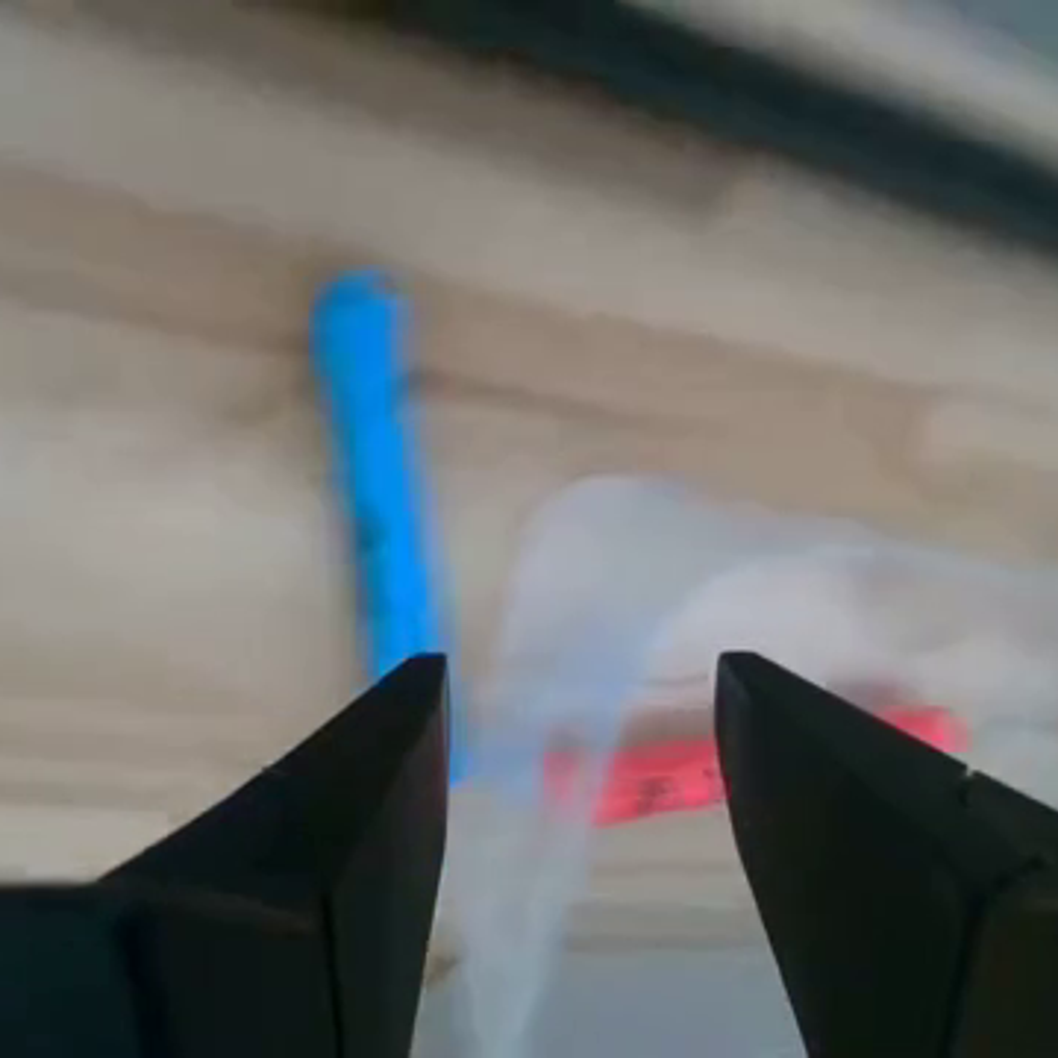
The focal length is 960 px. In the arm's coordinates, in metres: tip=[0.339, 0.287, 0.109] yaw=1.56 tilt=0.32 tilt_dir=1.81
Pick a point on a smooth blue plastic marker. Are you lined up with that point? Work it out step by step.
Smooth blue plastic marker: pixel (357, 310)
Where the gripper would land: (405, 504)
Gap right in the image ≈ -0.008 m
Gap up in the image ≈ 0.041 m
Image right, in the arm's axes = (cos(yaw), sin(yaw)) = (cos(1.56), sin(1.56)) = (0.011, 1.000)
Image up, in the arm's axes = (-sin(yaw), cos(yaw)) = (-1.000, 0.011)
Move = gap right × image right + gap up × image up = -0.008 × (0.011, 1.000) + 0.041 × (-1.000, 0.011) = (-0.041, -0.008) m
Goal = tip + move = (0.339, 0.287) + (-0.041, -0.008) = (0.298, 0.279) m
Distance to move = √((-0.041)² + (-0.008)²) = 0.042 m
Lined up (within 0.02 m)? 0.042 ≥ 0.02, so no
